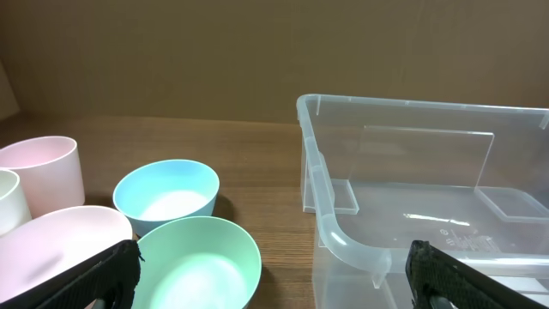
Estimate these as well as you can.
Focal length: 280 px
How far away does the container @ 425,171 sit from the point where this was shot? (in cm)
41.9 cm
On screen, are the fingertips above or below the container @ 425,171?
below
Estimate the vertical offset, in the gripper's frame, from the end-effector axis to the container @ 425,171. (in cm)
13.4 cm down
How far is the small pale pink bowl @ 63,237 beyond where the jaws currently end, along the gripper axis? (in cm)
14.9 cm
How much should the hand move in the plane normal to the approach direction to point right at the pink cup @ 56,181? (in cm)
24.3 cm to the left, then 8.9 cm down
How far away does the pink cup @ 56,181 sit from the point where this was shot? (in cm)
30.6 cm
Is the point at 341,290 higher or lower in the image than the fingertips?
lower
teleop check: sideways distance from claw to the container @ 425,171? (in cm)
22.8 cm to the right
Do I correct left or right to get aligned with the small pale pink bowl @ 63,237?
left
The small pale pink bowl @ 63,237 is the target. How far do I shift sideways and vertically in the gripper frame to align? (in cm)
22.0 cm to the left, then 13.1 cm down
